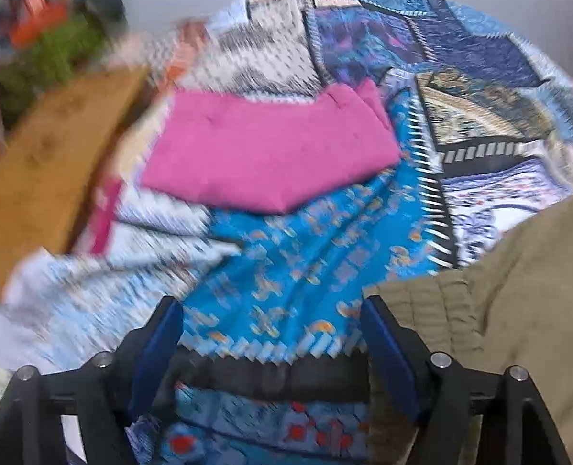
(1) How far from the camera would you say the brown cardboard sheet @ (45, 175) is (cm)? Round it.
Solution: 33 centimeters or so.
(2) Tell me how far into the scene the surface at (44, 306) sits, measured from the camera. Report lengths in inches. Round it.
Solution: It's 7 inches away.
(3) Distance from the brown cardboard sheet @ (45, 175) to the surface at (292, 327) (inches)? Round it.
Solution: Around 17 inches.
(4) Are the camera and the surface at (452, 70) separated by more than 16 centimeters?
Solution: yes
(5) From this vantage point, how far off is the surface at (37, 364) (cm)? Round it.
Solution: It's about 16 centimeters away.
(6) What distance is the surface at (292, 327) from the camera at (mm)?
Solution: Looks like 176 millimeters.
